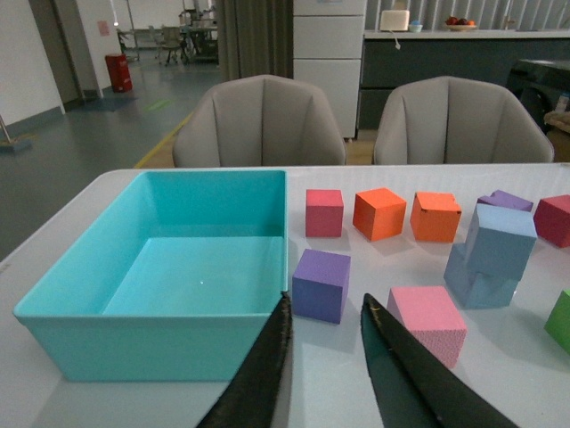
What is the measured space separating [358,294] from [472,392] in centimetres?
41.4

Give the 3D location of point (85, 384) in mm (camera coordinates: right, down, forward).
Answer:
(-202, 168, 357)

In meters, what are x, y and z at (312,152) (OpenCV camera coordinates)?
(0.076, -0.190, 1.011)

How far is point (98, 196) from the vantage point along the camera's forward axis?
0.73 meters

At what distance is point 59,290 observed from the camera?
357 millimetres

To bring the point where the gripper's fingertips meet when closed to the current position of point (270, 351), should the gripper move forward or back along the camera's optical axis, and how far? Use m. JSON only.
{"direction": "back", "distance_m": 0.026}

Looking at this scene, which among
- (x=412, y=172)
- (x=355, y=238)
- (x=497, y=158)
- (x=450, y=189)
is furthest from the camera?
(x=497, y=158)

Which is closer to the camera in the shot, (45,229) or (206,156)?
(45,229)

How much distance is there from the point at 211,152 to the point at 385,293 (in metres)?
0.72

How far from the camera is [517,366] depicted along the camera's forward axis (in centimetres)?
37.2

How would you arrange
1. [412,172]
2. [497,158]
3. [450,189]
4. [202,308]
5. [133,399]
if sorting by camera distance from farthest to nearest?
[497,158], [412,172], [450,189], [202,308], [133,399]

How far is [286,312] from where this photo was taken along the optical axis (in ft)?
0.29

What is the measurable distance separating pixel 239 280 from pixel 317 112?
0.66 m

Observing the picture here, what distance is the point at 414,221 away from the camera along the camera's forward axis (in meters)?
0.58

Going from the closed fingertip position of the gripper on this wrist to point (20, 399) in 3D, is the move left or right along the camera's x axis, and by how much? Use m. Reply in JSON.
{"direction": "left", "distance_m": 0.269}

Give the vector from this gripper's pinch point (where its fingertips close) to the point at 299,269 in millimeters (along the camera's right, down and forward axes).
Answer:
(8, 37, 310)

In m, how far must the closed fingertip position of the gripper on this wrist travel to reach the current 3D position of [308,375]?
0.30

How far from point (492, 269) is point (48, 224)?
70.3 cm

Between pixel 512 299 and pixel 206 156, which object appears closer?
pixel 512 299

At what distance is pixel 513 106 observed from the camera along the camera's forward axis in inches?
37.76

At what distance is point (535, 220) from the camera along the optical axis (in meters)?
0.58

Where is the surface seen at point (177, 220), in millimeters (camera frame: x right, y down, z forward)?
(-184, 3, 608)

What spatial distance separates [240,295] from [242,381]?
1.335 ft

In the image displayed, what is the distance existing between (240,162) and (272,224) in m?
0.51

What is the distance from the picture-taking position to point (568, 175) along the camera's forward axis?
2.616 feet

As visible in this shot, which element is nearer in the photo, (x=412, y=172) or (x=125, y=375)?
(x=125, y=375)

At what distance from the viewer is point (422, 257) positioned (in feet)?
1.76
